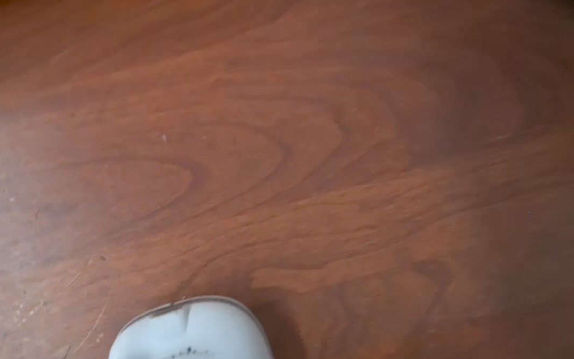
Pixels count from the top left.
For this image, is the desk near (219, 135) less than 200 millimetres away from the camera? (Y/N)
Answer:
Y.
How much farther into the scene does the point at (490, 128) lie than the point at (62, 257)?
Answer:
~37 millimetres.
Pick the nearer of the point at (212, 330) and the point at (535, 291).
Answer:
The point at (212, 330).
